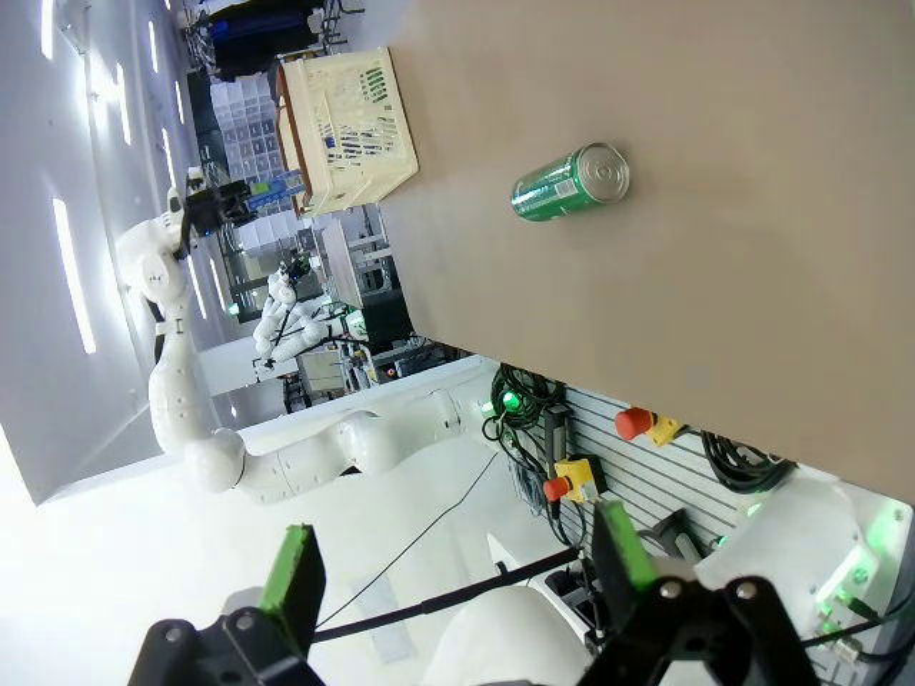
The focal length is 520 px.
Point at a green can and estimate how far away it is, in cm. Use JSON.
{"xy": [572, 182], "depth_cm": 40.1}
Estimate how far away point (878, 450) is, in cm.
24.4
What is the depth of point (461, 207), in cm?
76.8
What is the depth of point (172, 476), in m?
1.72
